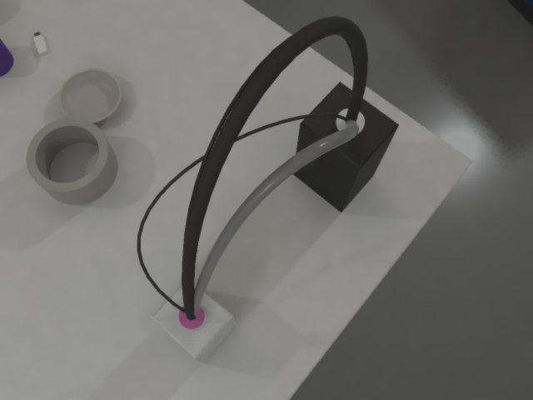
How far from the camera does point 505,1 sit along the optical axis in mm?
1781

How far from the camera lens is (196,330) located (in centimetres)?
56.4

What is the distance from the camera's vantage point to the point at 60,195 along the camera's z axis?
65.3cm

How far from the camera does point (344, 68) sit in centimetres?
169.0

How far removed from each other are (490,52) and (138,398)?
1552 millimetres

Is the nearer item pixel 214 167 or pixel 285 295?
pixel 214 167

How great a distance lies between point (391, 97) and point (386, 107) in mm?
966

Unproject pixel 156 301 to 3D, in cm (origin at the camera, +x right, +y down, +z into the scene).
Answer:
(-13.0, 12.0, 64.5)

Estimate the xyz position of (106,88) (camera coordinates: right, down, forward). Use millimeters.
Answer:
(-217, -150, 737)

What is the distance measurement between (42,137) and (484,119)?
1.350 m

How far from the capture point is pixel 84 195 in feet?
2.174

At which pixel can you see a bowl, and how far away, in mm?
(90, 95), 734 mm

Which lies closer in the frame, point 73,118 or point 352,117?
point 352,117

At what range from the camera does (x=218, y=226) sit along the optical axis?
2.222 feet

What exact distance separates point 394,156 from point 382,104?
7.7 centimetres

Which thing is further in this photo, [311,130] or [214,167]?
[311,130]

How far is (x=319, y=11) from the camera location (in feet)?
5.784

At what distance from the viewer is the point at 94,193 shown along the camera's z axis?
67.2 cm
